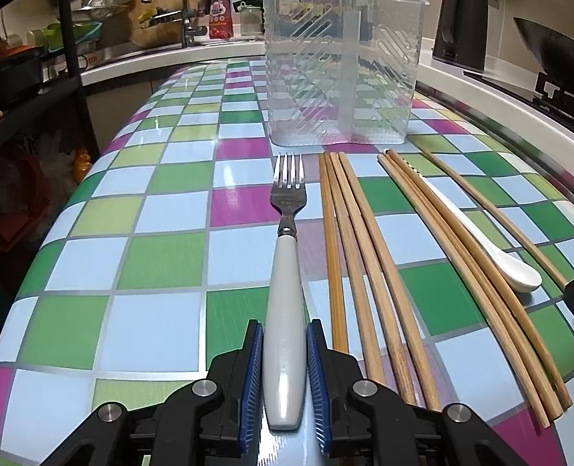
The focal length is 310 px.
Query: Which has the larger depth value, the checked table at pixel [165, 272] or the sink at pixel [188, 14]?
Result: the sink
Query: Which has the larger depth value, the white spoon at pixel [488, 241] or the surface at [247, 93]?
Result: the surface at [247, 93]
Query: Which has the larger depth value, the surface at [518, 376] or the surface at [201, 173]?
Result: the surface at [201, 173]
